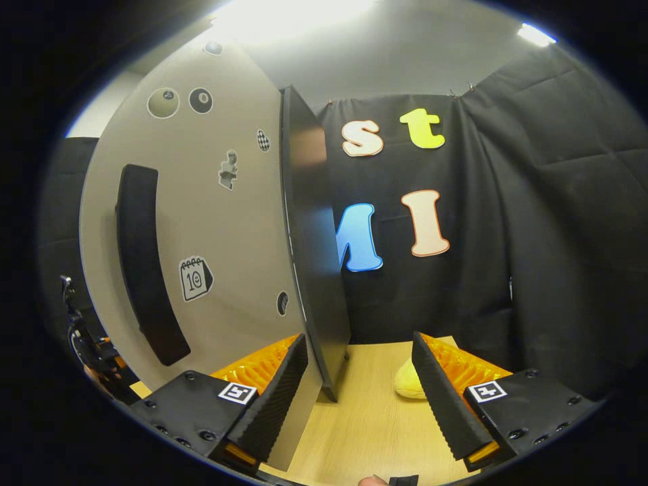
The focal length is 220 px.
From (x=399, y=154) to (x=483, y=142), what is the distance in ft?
1.221

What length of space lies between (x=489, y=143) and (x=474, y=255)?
52.8 centimetres

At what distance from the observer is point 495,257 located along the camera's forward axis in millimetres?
595

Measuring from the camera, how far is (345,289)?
798 mm

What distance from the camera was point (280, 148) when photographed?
0.368 m

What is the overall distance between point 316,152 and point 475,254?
672mm

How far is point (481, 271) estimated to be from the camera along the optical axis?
634 millimetres

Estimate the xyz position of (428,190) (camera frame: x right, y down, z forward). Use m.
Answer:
(0.392, -0.234, 0.730)

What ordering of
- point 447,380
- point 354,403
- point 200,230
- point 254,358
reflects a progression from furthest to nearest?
point 354,403, point 200,230, point 254,358, point 447,380

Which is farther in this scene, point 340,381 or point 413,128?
point 413,128

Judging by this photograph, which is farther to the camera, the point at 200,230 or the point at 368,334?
the point at 368,334

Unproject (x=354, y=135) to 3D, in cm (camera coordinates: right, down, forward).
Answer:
(11.1, -52.9, 82.3)

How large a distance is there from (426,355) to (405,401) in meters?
0.482

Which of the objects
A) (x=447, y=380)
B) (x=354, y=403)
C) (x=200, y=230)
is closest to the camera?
(x=447, y=380)

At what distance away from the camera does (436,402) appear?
0.215ft

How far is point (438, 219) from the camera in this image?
0.716 meters

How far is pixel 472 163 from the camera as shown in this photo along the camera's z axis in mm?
642

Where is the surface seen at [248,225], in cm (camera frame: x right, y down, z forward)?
(-10.1, -2.7, 27.6)

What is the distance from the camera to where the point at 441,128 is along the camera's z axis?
0.721 metres

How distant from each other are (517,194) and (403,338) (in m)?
0.772

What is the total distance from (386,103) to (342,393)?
1292mm

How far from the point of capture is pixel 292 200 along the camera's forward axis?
1.207 feet
